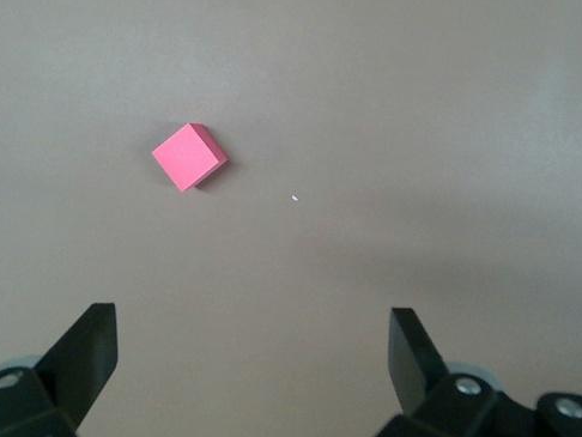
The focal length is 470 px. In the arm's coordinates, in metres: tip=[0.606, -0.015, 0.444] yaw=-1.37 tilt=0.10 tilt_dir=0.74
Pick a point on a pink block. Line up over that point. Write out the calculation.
Pink block: pixel (189, 156)
Spot straight below the gripper: (292, 201)
Error right in the picture ≈ -0.121 m
Error up in the picture ≈ 0.062 m
Picture right, in the arm's axes = (cos(yaw), sin(yaw)) = (cos(-1.37), sin(-1.37)) = (0.199, -0.980)
Picture up, in the arm's axes = (-sin(yaw), cos(yaw)) = (0.980, 0.199)
Move = error right · picture right + error up · picture up = -0.121 · (0.199, -0.980) + 0.062 · (0.980, 0.199) = (0.037, 0.131) m
New position = tip + move = (0.606, -0.015) + (0.037, 0.131) = (0.643, 0.116) m
Length of the move = √(0.037² + 0.131²) = 0.136 m
Lined up already (within 0.02 m)? 0.136 ≥ 0.02, so no
